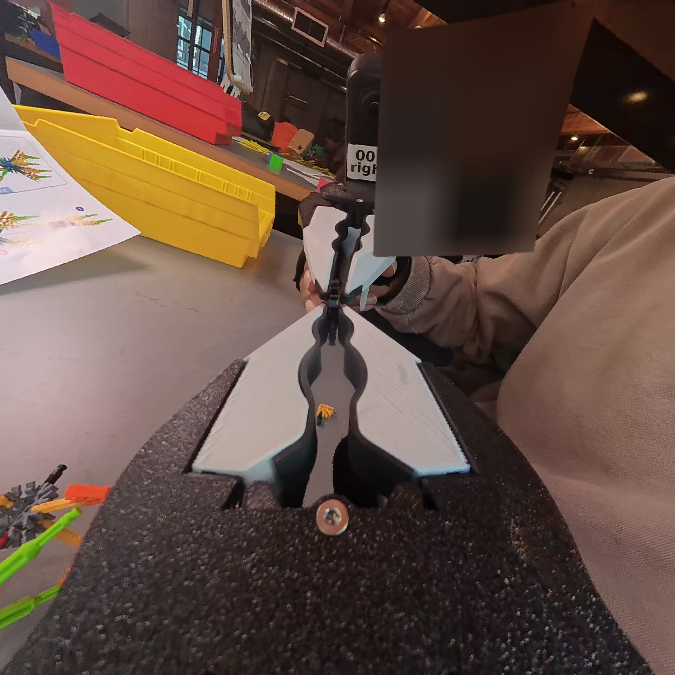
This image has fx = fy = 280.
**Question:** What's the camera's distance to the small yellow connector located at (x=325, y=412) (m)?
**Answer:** 0.262 m or so.

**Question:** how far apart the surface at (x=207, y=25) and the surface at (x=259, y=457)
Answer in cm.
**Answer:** I'd say 660.0 cm.

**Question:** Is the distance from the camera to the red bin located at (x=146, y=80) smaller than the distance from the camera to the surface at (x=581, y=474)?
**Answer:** no

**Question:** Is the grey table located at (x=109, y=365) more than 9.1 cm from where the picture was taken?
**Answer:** yes

